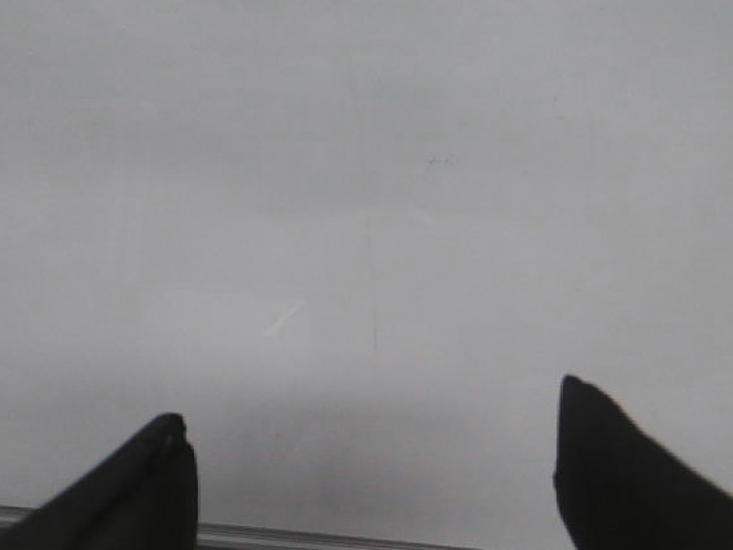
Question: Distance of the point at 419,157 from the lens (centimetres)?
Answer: It's 28.6 cm away.

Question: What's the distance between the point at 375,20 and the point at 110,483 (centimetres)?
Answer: Approximately 21.7 cm.

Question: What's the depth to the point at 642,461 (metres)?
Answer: The depth is 0.090 m.

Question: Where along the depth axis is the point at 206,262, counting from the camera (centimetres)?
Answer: Its depth is about 31.8 cm.

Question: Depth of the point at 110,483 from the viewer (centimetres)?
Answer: Maybe 8.7 cm.

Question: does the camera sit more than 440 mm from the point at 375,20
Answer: No.

